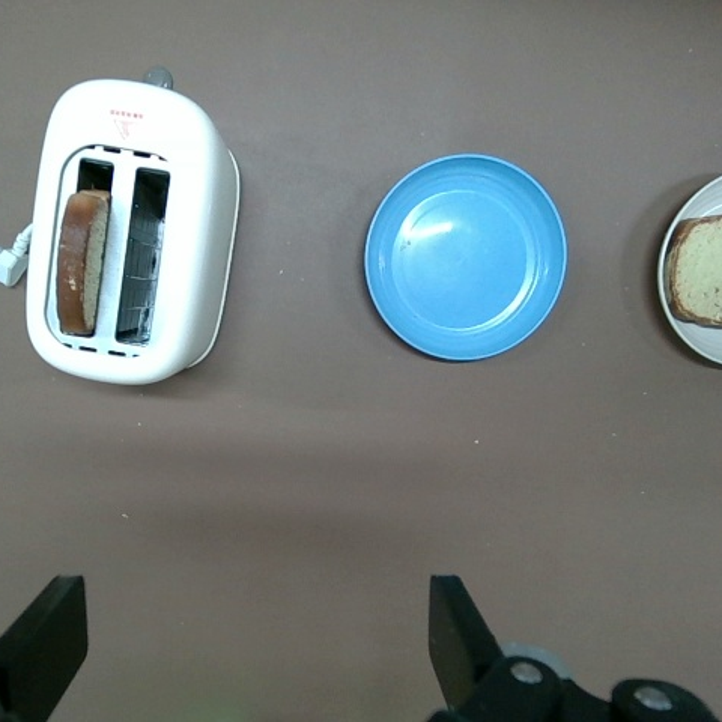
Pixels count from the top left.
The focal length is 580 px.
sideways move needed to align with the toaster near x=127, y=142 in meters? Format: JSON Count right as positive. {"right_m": -0.113}
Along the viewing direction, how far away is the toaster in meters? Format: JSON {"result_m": 0.419}
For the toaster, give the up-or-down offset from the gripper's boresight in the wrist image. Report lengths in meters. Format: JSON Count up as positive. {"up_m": 0.202}
